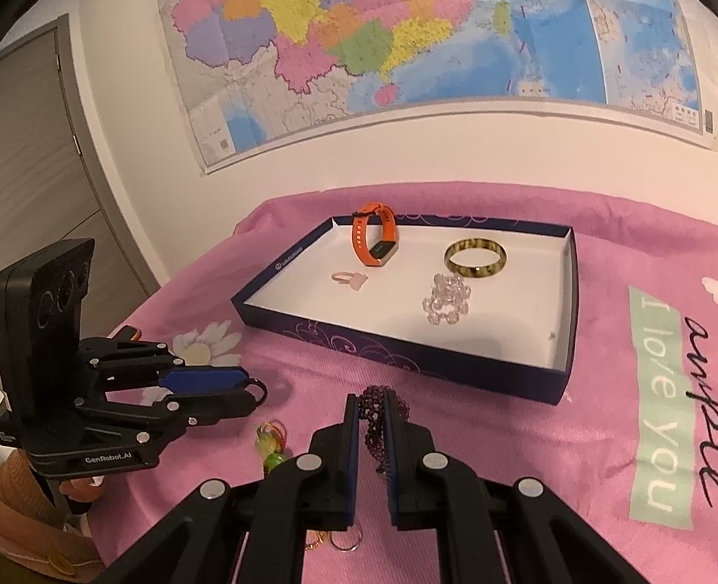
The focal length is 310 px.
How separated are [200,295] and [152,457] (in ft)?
1.088

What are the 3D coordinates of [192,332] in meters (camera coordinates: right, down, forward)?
(-0.198, 0.044, 0.328)

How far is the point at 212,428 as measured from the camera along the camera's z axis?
0.669 feet

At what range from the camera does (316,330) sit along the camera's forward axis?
238 millimetres

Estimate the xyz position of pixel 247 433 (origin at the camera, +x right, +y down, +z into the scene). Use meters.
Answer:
(-0.081, 0.099, 0.194)

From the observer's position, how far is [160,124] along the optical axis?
0.638 metres

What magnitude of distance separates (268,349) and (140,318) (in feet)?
1.032

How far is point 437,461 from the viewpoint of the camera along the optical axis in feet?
0.239

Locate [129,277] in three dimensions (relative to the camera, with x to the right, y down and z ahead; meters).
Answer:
(-1.010, -0.096, 1.097)

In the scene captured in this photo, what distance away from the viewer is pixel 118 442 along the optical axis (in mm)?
99

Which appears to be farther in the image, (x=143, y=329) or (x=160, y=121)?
(x=160, y=121)

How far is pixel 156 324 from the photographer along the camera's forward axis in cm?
38.0

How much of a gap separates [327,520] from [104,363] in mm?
185

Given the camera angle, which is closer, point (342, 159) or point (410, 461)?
point (410, 461)

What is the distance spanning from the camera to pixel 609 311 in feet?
0.621

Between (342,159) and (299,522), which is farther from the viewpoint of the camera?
(342,159)

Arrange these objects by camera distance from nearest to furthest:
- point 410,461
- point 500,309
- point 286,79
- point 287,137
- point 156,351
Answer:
point 410,461, point 156,351, point 500,309, point 286,79, point 287,137

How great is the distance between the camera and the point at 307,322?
23.6 cm

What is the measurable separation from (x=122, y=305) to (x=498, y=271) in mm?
1414

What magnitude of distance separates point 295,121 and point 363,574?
55.8 centimetres

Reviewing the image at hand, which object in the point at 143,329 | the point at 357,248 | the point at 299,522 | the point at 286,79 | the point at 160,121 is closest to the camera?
the point at 299,522

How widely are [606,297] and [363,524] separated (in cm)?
25.0

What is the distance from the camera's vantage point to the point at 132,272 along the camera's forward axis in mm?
1109
